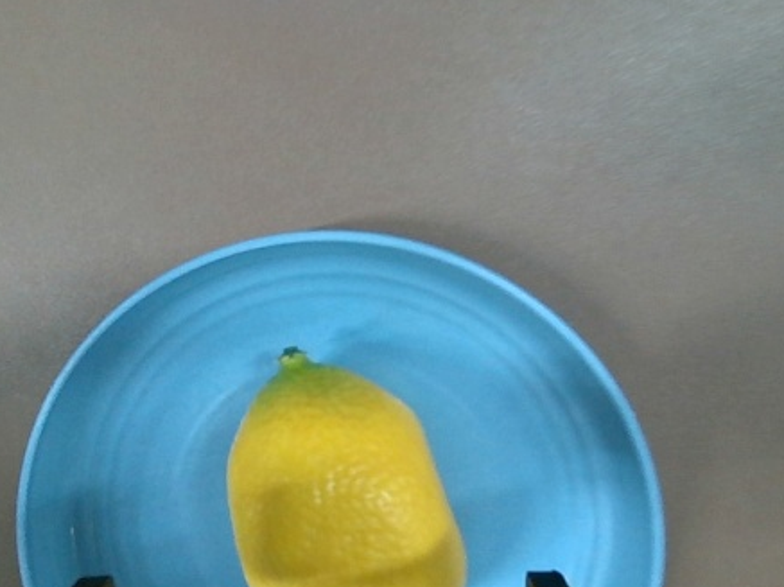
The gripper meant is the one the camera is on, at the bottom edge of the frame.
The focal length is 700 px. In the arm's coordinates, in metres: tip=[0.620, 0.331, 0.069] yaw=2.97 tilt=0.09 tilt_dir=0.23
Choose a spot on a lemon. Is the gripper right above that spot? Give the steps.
Lemon: at (350, 546)
Where the gripper would land: (323, 581)
Offset right in the image ≈ 0.007 m
Offset up in the image ≈ 0.008 m
Image right, in the arm's axes = (cos(yaw), sin(yaw)) = (cos(2.97), sin(2.97)) = (-0.985, 0.171)
Image up, in the arm's axes = (-sin(yaw), cos(yaw)) = (-0.171, -0.985)
Move = offset right · image right + offset up · image up = 0.007 · (-0.985, 0.171) + 0.008 · (-0.171, -0.985) = (-0.008, -0.007) m
New position = tip + move = (0.620, 0.331) + (-0.008, -0.007) = (0.612, 0.324) m
Distance to move = √((-0.008)² + (-0.007)²) = 0.011 m
Lined up (within 0.02 m)? 0.011 < 0.02, so yes
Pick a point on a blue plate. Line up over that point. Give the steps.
Blue plate: at (530, 424)
Where the gripper would land: (323, 581)
Offset right in the image ≈ 0.056 m
Offset up in the image ≈ 0.023 m
Image right, in the arm's axes = (cos(yaw), sin(yaw)) = (cos(2.97), sin(2.97)) = (-0.985, 0.171)
Image up, in the arm's axes = (-sin(yaw), cos(yaw)) = (-0.171, -0.985)
Move = offset right · image right + offset up · image up = 0.056 · (-0.985, 0.171) + 0.023 · (-0.171, -0.985) = (-0.059, -0.013) m
New position = tip + move = (0.620, 0.331) + (-0.059, -0.013) = (0.561, 0.318) m
Distance to move = √((-0.059)² + (-0.013)²) = 0.060 m
Lined up before moving (within 0.02 m)? 0.060 ≥ 0.02, so no
